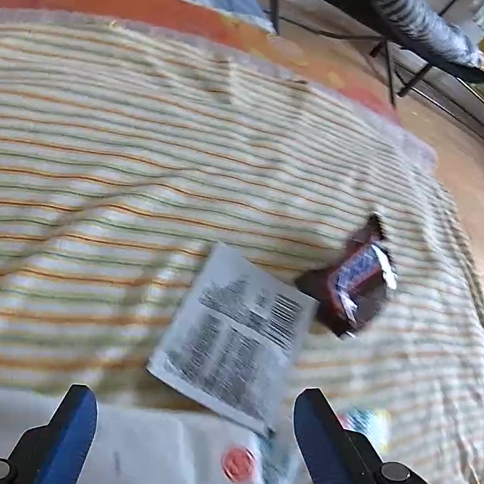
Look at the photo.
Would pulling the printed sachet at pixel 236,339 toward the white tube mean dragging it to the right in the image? No
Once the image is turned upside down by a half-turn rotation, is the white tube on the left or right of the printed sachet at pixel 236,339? Right
